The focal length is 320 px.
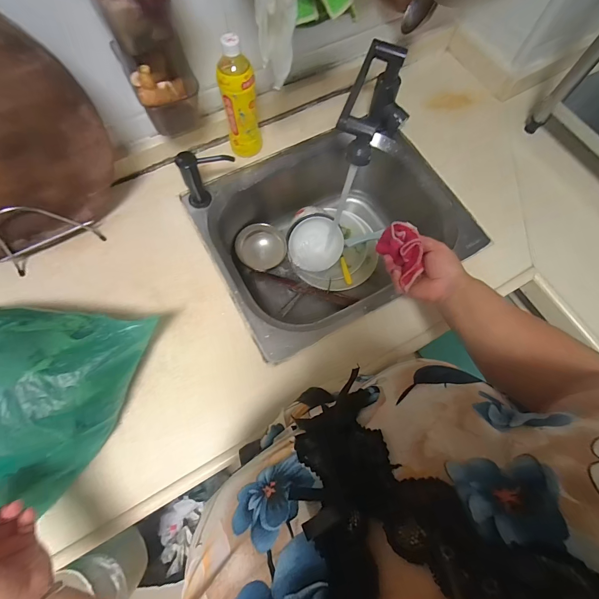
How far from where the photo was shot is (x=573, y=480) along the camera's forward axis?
162 millimetres

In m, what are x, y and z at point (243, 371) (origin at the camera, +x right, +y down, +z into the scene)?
(-0.094, 0.121, 0.543)

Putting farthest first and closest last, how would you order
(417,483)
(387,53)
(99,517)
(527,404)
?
(387,53) > (99,517) > (527,404) > (417,483)

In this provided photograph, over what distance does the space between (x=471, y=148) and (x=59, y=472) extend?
97.7cm

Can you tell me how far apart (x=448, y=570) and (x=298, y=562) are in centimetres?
9.6

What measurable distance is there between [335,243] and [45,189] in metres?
0.548

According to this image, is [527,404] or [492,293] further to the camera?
[492,293]

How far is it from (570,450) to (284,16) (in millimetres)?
542

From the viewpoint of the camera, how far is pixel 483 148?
2.390 ft

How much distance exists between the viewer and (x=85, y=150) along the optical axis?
485 mm

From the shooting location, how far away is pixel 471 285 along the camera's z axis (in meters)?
0.429

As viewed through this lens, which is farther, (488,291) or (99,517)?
(99,517)

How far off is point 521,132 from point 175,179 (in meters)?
0.799

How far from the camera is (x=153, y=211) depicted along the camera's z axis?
65.4 cm

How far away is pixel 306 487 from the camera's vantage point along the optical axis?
0.243 meters

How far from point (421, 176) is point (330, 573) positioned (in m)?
0.723

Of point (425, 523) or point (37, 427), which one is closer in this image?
point (425, 523)

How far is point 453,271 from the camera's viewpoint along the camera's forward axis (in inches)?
17.67

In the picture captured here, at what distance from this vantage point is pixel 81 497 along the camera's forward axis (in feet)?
1.558

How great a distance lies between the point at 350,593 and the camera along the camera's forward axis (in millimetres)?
178

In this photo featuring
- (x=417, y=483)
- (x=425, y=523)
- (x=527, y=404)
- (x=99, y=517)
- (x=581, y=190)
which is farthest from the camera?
(x=581, y=190)

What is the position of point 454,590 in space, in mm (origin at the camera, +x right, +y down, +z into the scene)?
(76, 142, 158)

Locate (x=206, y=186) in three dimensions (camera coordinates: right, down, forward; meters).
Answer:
(-0.191, -0.231, 0.661)
